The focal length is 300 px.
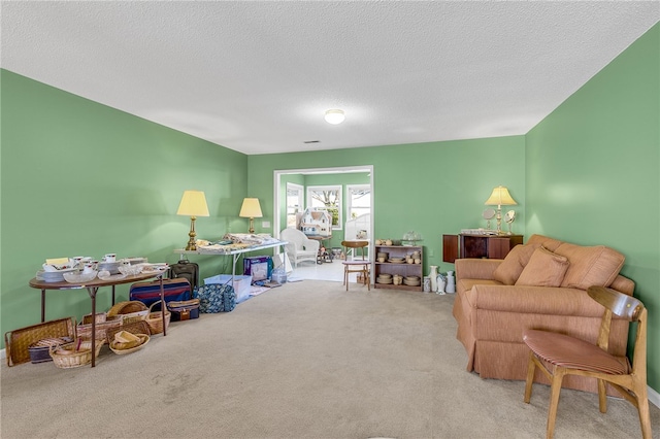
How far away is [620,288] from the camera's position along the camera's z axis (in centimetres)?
203

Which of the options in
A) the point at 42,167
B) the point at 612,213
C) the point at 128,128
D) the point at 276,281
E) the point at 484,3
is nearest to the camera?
the point at 484,3

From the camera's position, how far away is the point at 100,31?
6.76ft

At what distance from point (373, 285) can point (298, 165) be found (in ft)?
8.84

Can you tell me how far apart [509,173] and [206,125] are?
15.2 ft

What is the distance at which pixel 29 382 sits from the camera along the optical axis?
2182 millimetres

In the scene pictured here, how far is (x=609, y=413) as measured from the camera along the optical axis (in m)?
1.82

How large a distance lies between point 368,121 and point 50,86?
3.40 meters

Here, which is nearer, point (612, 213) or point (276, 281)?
point (612, 213)

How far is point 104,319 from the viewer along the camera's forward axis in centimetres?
289

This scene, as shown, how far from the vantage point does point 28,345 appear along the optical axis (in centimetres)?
253

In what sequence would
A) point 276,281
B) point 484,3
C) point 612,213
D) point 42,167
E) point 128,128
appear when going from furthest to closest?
point 276,281 > point 128,128 > point 42,167 > point 612,213 > point 484,3

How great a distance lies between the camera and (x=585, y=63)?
2482 mm

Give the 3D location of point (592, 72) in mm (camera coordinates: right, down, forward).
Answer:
(2302, -1289, 2637)

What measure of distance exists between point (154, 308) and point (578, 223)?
4658 millimetres

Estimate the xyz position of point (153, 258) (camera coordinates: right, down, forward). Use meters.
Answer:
(-2.38, 0.52, 4.05)

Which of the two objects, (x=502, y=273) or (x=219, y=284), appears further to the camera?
(x=219, y=284)

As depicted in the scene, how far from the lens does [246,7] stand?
183cm

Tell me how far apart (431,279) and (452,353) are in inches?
94.7

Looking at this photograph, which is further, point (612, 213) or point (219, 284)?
point (219, 284)

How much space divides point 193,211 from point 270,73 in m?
2.29

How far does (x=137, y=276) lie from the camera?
8.98ft

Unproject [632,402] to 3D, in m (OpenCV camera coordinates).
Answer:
(1.58, 0.95, 1.57)
